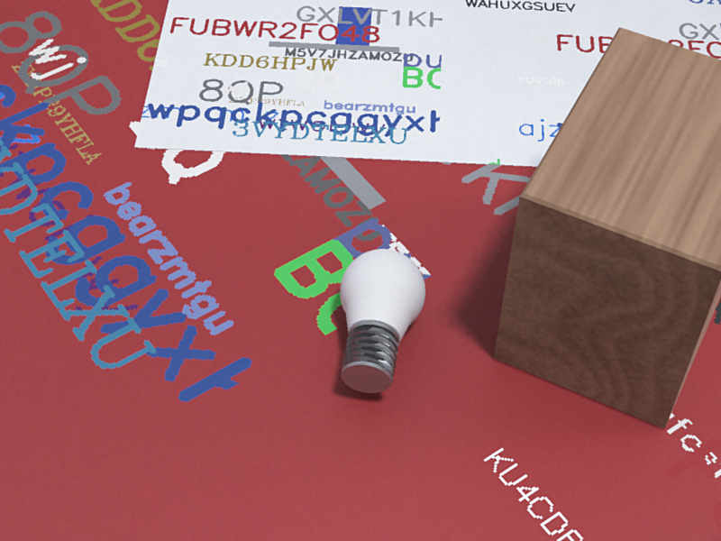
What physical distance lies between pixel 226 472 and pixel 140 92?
0.144 metres

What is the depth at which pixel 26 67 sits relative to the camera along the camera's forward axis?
1.359 ft

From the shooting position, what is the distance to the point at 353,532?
31.0 cm

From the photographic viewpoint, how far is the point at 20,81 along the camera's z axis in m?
0.410

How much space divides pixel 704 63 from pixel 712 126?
2.3 centimetres

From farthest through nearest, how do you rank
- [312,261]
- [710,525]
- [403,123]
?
[403,123] > [312,261] > [710,525]

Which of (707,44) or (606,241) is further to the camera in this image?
(707,44)

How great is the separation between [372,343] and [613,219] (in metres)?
0.073

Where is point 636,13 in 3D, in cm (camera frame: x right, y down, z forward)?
(9.5, -8.8, 43.4)

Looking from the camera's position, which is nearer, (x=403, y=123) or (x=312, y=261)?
(x=312, y=261)

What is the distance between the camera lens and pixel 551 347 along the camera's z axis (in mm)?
327

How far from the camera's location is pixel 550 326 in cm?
32.1

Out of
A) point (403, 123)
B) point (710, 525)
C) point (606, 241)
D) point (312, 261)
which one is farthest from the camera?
point (403, 123)

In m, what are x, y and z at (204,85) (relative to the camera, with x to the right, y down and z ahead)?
(-0.051, -0.060, 0.409)

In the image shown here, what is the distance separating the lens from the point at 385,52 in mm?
420

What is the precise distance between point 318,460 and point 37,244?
110 millimetres

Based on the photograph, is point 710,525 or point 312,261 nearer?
point 710,525

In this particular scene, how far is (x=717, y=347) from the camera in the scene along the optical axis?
1.135 feet

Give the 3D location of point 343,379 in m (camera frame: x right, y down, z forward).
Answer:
(-0.004, 0.028, 0.326)

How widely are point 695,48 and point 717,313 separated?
112 mm

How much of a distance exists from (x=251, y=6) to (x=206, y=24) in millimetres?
18

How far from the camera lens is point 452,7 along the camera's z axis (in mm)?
435

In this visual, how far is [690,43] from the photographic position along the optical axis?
1.393 ft
